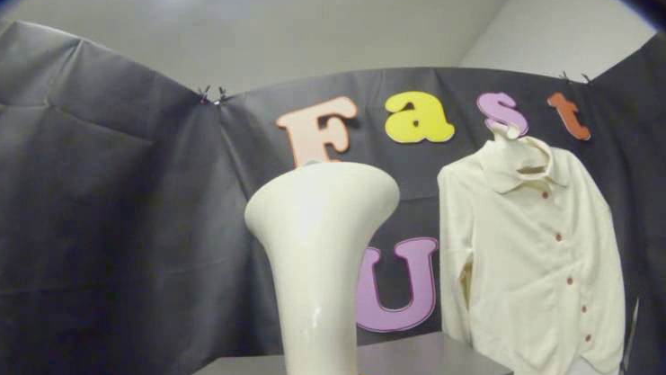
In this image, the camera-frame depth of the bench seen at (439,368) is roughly 13.0 inches.
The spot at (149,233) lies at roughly 22.5 inches from the camera.
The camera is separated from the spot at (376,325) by 30.2 inches.
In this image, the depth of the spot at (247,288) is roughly 28.2 inches.
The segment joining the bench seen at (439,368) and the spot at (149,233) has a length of 25.8 inches.
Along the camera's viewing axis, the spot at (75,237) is 14.9 inches out.
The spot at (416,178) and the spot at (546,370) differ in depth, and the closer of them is the spot at (546,370).
